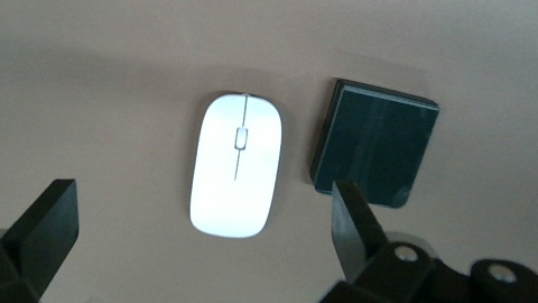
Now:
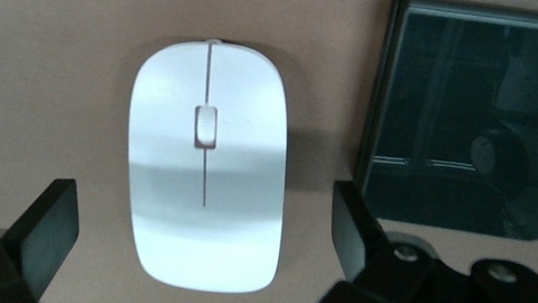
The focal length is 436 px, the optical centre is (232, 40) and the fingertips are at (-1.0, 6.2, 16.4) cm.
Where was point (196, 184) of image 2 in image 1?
[232, 168]
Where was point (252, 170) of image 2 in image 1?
[262, 163]
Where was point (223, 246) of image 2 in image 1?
[240, 205]
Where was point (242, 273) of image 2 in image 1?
[247, 223]
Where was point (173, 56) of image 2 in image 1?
[227, 100]
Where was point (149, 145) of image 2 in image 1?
[210, 145]
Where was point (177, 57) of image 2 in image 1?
[229, 101]
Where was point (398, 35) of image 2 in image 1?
[337, 101]
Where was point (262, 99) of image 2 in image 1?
[271, 126]
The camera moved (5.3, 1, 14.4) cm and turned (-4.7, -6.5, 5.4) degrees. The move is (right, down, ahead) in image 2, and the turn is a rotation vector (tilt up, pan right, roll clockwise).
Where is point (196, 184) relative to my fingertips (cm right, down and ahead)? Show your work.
In image 1: (232, 168)
Lens distortion: small
With the camera's turn undone = (232, 168) rotated by (4.7, 6.5, -5.4) degrees = (291, 128)
Parallax in x = 291 − 196 = 95 px
Pixels from centre = 291 − 232 = 59 px
Depth = (focal length × move right − pixels from centre × move ahead) ÷ parallax = (436 × 5.3 − 59 × 14.4) ÷ 95 = (2310.8 − 849.6) ÷ 95 = 1461.2 ÷ 95 = 15.4 cm
Right of the camera = (x − centre x) × depth ÷ focal length = (196 − 232) × 15.4 ÷ 436 = -1.3 cm
Down from the camera = (y − centre y) × depth ÷ focal length = (184 − 40) × 15.4 ÷ 436 = 5.1 cm
Offset = (right, down, depth) − fingertips = (-1.3, 5.1, 15.4) − (-1.0, 6.2, 16.4) = (-0.3, -1.1, -1.0) cm
Is that point where the fingertips would close? maybe
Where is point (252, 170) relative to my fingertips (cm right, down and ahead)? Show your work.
In image 1: (262, 163)
Lens distortion: small
With the camera's turn undone = (262, 163) rotated by (4.7, 6.5, -5.4) degrees = (321, 121)
Parallax in x = 321 − 252 = 69 px
Pixels from centre = 321 − 232 = 89 px
Depth = (focal length × move right − pixels from centre × move ahead) ÷ parallax = (436 × 5.3 − 89 × 14.4) ÷ 69 = (2310.8 − 1281.6) ÷ 69 = 1029.2 ÷ 69 = 14.9 cm
Right of the camera = (x − centre x) × depth ÷ focal length = (252 − 232) × 14.9 ÷ 436 = 0.7 cm
Down from the camera = (y − centre y) × depth ÷ focal length = (170 − 40) × 14.9 ÷ 436 = 4.4 cm
Offset = (right, down, depth) − fingertips = (0.7, 4.4, 14.9) − (-1.0, 6.2, 16.4) = (1.7, -1.8, -1.5) cm
Is that point where the fingertips would close? no
